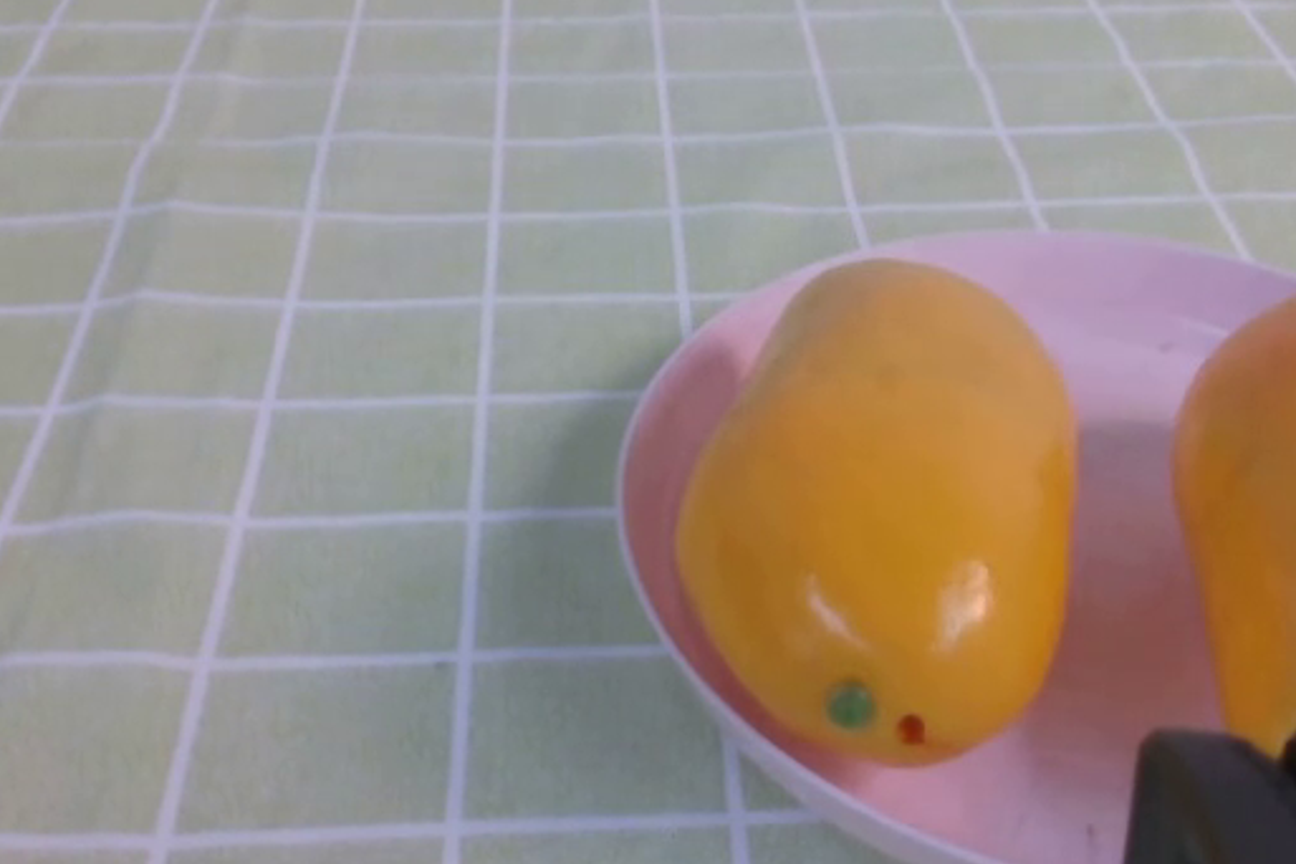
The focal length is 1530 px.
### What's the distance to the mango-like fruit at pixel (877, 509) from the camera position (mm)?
About 231 mm.

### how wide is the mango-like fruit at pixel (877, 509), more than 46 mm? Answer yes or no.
Yes

